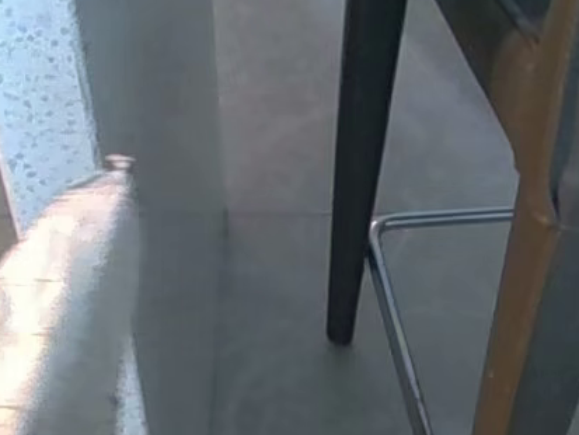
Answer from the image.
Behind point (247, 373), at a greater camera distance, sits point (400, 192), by 0.223 metres.
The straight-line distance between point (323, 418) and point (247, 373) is 0.095 metres.
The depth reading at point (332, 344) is 0.963 metres.
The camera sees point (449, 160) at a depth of 1.209 metres.
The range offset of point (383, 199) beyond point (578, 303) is 0.791 metres.
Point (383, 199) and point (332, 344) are 0.252 metres apart.
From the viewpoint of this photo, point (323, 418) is 0.891 metres away.
